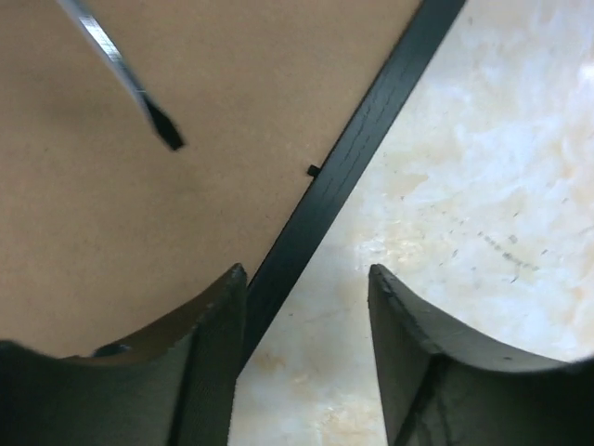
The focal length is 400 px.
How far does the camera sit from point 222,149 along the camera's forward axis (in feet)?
0.549

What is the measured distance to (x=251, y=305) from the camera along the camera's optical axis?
0.555 ft

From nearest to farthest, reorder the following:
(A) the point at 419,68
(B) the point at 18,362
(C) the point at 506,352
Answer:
(B) the point at 18,362 < (C) the point at 506,352 < (A) the point at 419,68

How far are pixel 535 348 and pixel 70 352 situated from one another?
0.206m

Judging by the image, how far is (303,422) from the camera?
180mm

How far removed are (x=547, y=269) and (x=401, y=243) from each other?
6.9cm

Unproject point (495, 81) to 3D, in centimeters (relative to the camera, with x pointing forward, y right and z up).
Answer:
(17.4, 8.8, 6.3)

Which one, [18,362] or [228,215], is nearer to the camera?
[18,362]

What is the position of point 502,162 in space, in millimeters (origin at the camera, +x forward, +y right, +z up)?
(176, 92, 27)

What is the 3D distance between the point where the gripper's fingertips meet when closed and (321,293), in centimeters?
3.2

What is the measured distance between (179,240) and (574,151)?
0.587ft

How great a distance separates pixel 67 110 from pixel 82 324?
8.9 cm

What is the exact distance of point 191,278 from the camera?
17.0cm

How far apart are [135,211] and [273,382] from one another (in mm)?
95

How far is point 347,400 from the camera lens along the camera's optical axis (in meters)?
0.180

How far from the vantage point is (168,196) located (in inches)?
6.62

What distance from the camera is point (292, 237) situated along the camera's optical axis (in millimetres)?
166

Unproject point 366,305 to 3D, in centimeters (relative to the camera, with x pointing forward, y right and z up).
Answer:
(17.9, 3.1, -3.7)

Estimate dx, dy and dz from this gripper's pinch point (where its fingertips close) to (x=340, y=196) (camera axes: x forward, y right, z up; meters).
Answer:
(0.016, 0.014, 0.030)

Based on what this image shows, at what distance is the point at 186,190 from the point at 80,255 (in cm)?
5.2

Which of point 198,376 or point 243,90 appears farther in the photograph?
point 243,90

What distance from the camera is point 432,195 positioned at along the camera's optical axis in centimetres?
17.7

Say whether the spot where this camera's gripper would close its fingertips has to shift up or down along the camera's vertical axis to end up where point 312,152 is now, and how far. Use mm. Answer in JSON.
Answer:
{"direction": "up", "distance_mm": 49}

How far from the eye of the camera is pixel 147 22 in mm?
166

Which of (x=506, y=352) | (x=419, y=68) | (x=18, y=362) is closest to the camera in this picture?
(x=18, y=362)

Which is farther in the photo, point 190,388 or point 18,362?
point 190,388

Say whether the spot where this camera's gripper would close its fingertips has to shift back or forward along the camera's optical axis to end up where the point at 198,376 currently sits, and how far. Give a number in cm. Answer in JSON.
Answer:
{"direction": "back", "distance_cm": 6.8}
